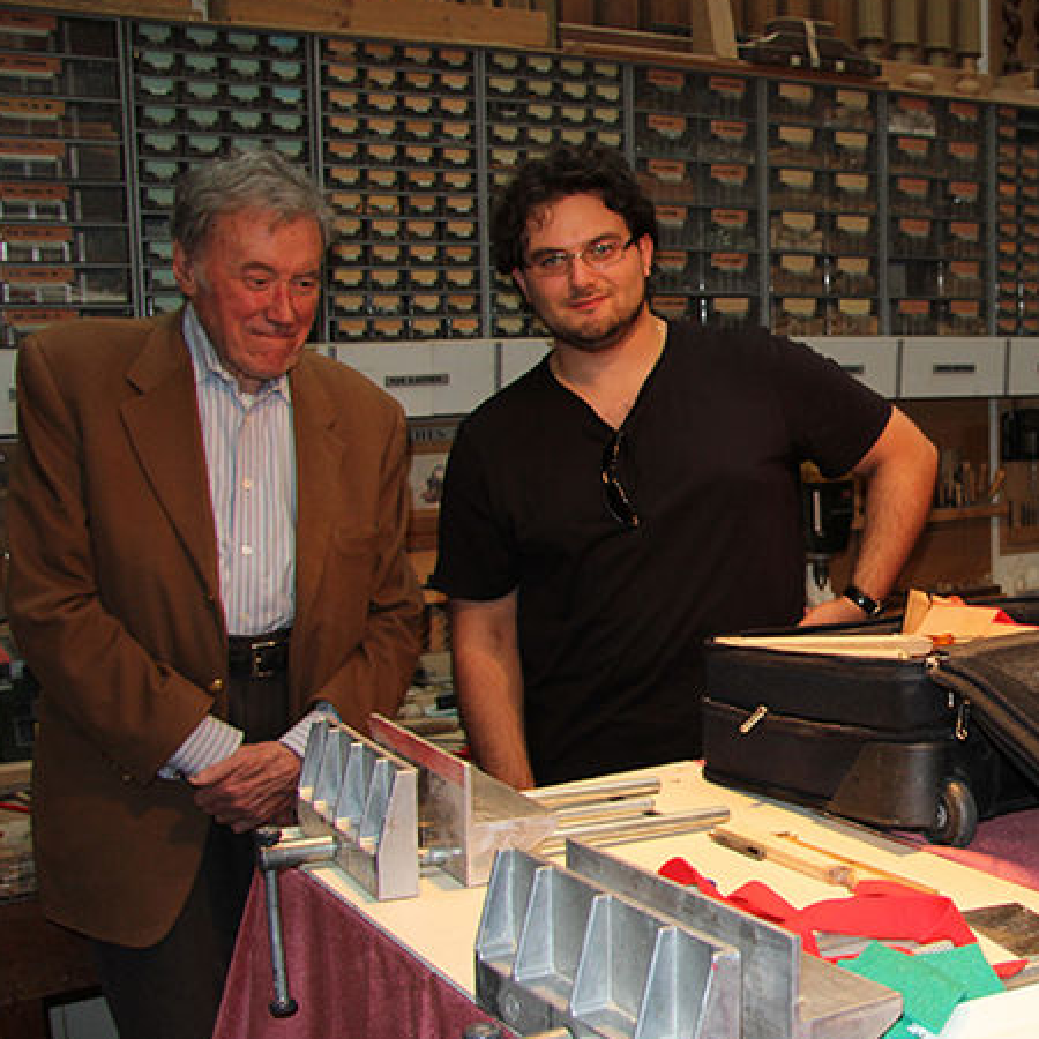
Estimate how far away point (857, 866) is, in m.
1.242
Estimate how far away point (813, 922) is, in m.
1.052
